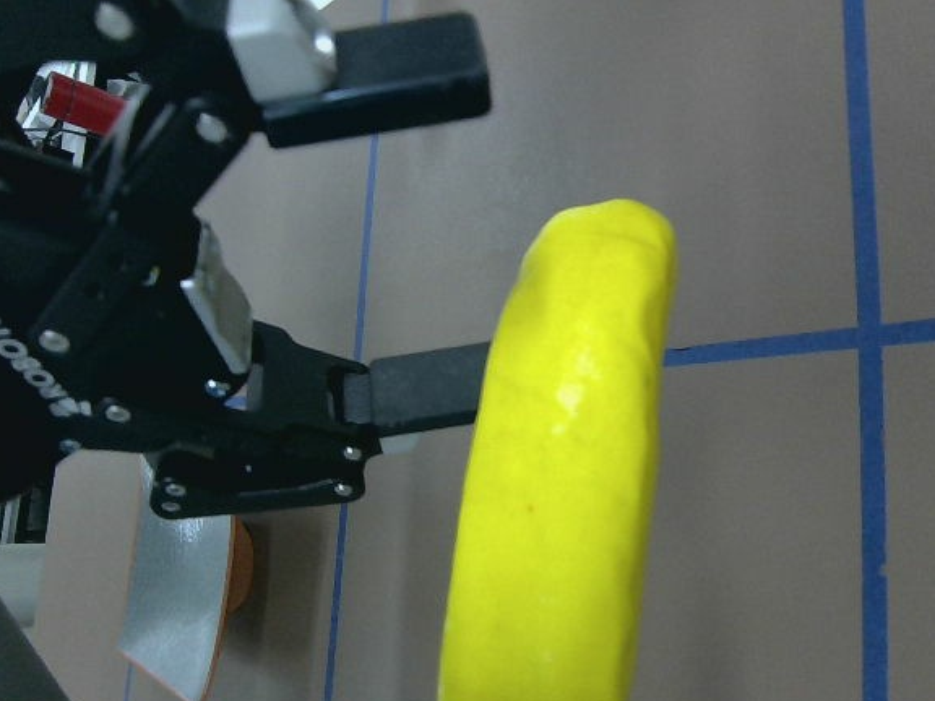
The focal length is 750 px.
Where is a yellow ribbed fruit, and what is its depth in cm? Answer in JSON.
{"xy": [560, 484], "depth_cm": 13.1}
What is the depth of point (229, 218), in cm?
87.0
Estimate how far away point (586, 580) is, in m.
0.127
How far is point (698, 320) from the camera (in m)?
0.410
